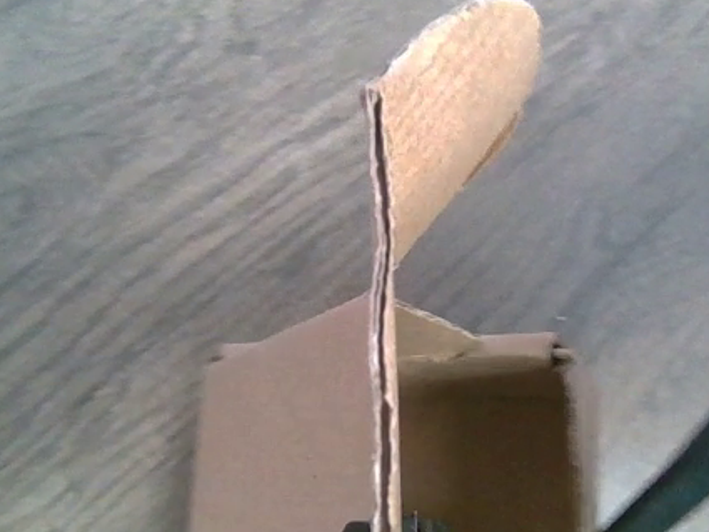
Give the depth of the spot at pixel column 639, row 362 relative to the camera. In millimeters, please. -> 282 mm
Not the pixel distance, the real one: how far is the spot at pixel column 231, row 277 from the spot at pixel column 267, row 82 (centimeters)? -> 8.8 cm
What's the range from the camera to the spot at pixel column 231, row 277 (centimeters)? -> 25.6 cm
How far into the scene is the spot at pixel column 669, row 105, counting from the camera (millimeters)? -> 331 mm
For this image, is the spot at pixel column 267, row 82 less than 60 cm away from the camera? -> yes
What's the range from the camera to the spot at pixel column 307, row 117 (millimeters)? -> 284 mm
